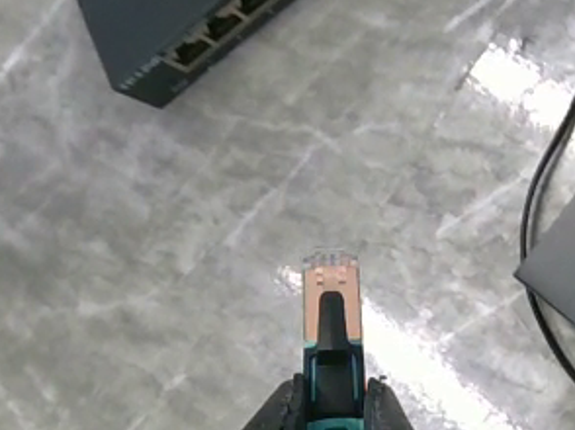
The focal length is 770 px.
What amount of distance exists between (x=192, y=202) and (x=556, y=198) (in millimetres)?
131

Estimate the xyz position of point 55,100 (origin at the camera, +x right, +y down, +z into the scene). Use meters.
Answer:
(-0.093, -0.045, 0.331)

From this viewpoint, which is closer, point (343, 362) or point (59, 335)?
point (343, 362)

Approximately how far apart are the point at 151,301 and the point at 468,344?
0.405ft

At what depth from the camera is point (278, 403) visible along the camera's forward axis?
130 millimetres

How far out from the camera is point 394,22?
0.828ft

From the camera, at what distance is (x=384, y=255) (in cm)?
24.2

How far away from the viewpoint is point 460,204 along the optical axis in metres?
0.23

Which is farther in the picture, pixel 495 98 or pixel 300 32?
pixel 300 32

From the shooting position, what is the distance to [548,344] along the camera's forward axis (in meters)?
0.21

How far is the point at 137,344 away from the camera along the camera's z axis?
29.0 cm

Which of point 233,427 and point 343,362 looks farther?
point 233,427

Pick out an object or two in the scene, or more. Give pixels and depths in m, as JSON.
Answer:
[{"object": "plug", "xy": [325, 290], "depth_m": 0.151}]

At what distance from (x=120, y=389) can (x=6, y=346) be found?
0.07 metres

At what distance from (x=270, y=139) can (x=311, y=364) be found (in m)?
0.14

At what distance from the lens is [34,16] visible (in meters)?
0.34

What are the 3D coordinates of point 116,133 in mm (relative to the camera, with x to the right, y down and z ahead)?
(-65, -30, 310)

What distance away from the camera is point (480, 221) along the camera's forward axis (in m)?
0.23
